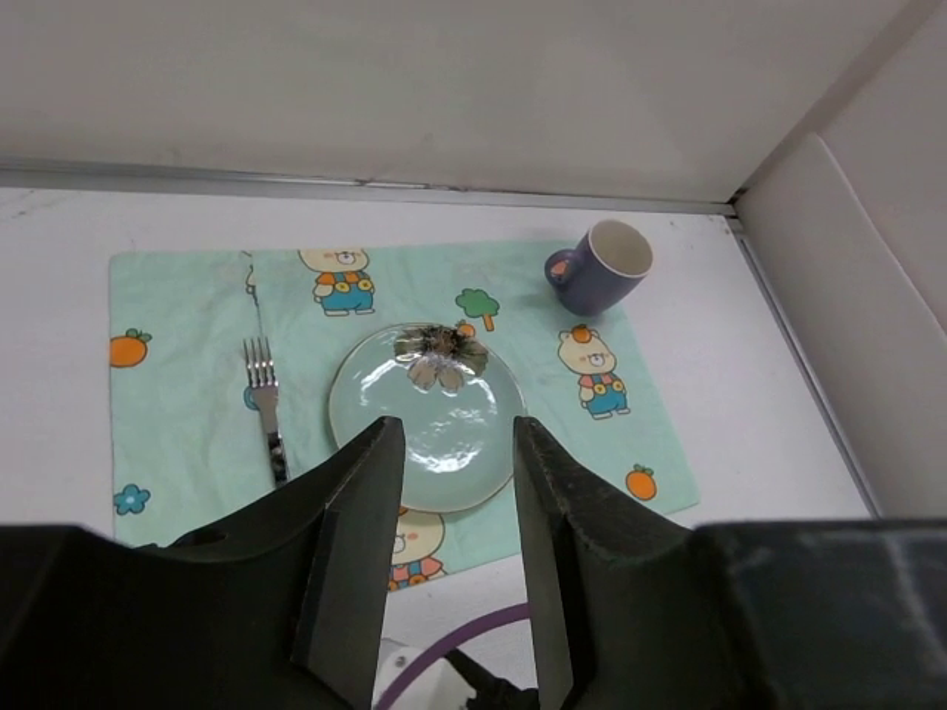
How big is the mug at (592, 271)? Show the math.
Real span ≈ 11.7 cm
Edges: (558, 296), (643, 237)
Apparent span = √((643 − 558)² + (296 − 237)²) = 103 px
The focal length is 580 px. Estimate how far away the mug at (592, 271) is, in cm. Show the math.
Depth = focal length × real span ÷ apparent span = 580 × 11.7 ÷ 103 = 65.9 cm
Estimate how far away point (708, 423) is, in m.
0.699
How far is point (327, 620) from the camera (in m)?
0.077
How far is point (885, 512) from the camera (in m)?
0.764
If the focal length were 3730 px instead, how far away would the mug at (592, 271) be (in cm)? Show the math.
Depth = focal length × real span ÷ apparent span = 3730 × 11.7 ÷ 103 = 423.7 cm
